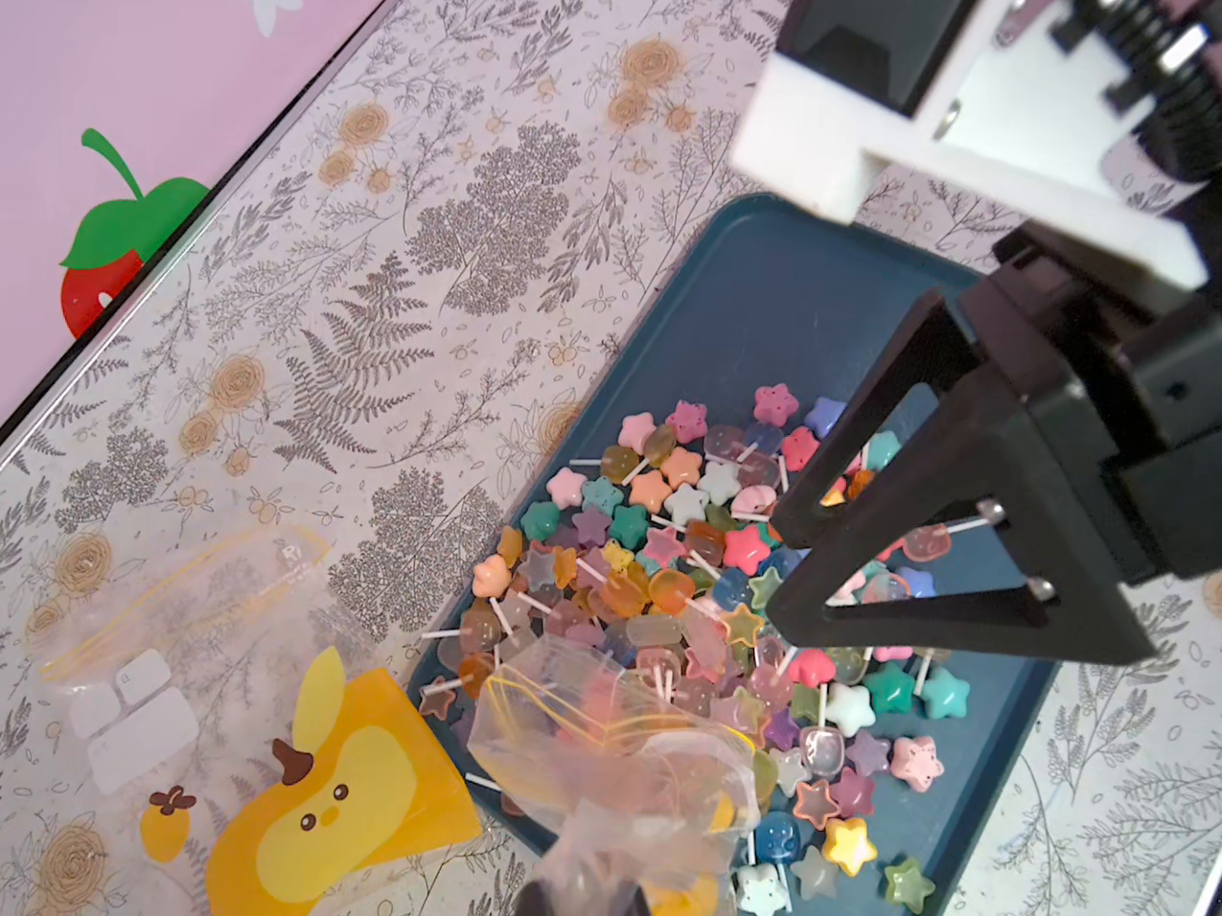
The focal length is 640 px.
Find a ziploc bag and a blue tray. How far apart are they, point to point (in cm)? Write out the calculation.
Ziploc bag: pixel (275, 776), depth ≈ 36.0 cm
Blue tray: pixel (798, 286), depth ≈ 38.7 cm
Offset across the image ≈ 40.2 cm
Depth offset = 38.7 - 36.0 = 2.7 cm
Straight-line distance = √(offset across the image² + depth offset²) = √(40.2² + 2.7²) = 40.3 cm
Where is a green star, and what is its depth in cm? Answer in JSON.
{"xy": [908, 888], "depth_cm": 29.1}
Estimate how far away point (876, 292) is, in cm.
37.8
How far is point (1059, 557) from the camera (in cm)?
12.5
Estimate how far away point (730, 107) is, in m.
0.440
